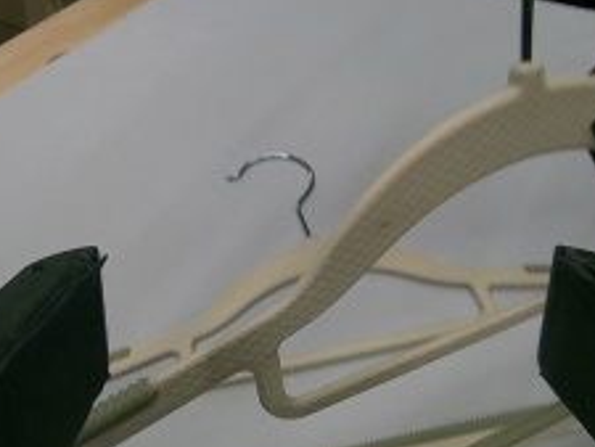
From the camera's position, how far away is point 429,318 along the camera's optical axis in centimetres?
28.4

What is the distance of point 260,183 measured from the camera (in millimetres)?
351

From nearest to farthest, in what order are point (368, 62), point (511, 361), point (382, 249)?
point (382, 249), point (511, 361), point (368, 62)

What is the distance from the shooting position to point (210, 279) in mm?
302

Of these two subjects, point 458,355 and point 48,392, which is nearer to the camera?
point 48,392

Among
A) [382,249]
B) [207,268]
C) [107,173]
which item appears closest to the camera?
[382,249]

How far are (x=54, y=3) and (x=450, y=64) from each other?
4.901 feet

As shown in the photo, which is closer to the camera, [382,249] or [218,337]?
[382,249]

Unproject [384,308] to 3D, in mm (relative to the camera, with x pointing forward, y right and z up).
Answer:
(288, 43, -42)

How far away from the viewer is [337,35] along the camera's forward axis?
0.467m

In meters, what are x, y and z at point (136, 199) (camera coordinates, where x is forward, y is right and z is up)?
(0.344, -0.098, 0.014)

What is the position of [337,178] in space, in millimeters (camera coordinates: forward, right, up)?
(354, 24, 27)

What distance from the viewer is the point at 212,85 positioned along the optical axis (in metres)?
0.424

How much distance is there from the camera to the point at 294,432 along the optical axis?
0.244 metres

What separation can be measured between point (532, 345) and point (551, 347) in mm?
193

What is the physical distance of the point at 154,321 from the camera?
28.4cm

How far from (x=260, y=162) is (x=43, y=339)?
11.63 inches

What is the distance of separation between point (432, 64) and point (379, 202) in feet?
1.091

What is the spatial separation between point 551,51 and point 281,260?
282 millimetres

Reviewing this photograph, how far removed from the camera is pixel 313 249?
1.025 feet

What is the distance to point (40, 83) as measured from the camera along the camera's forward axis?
0.431m

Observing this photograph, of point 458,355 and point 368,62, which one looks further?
point 368,62

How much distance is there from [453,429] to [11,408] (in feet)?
0.700
